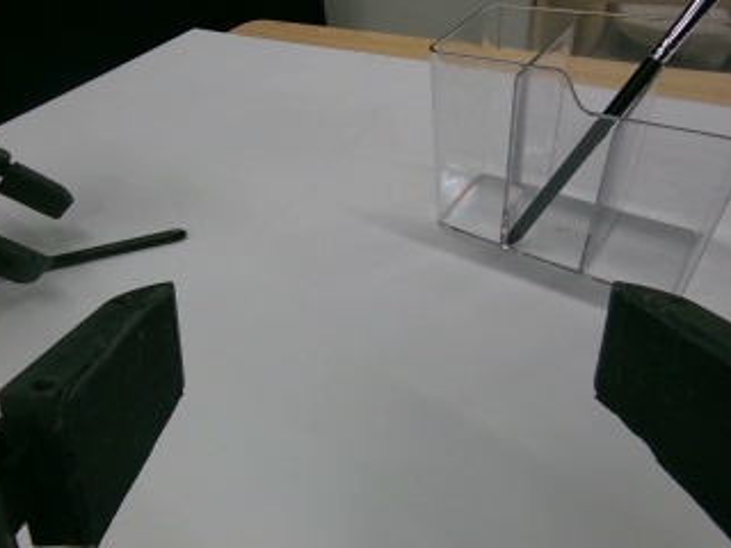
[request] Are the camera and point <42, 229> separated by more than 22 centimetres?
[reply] yes
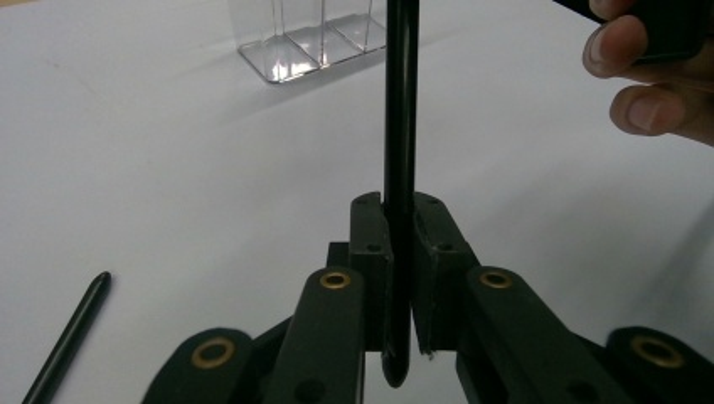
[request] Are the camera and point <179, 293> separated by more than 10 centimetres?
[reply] yes
